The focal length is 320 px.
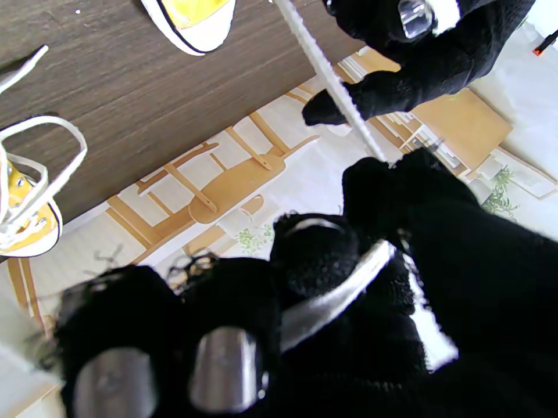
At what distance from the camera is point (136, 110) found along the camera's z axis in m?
0.345

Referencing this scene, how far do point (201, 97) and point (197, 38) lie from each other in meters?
0.156

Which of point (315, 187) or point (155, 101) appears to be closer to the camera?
point (155, 101)

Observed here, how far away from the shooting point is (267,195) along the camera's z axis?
1.604ft

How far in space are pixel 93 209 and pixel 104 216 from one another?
0.018 m

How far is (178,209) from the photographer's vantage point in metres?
0.449

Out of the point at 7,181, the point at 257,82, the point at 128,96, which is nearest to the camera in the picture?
the point at 7,181

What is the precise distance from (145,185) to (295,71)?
0.988 ft

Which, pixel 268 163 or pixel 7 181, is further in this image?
pixel 268 163

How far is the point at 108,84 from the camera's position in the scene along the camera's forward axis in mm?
296

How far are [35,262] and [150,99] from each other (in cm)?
25.1

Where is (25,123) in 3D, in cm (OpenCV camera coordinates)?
(-20.5, -6.9, 25.2)

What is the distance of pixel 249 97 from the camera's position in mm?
489

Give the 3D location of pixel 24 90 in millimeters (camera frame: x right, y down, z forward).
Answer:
(-198, -92, 241)

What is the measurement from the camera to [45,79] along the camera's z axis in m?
0.248

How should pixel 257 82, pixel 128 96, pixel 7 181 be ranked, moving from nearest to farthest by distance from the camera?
pixel 7 181
pixel 128 96
pixel 257 82

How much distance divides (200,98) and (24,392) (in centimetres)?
38.8

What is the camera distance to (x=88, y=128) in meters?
0.315

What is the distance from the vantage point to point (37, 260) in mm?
388

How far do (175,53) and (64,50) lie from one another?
106 mm

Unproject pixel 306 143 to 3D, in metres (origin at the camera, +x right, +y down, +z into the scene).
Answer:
(0.045, -0.109, 0.528)

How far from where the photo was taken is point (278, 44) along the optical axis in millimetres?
440
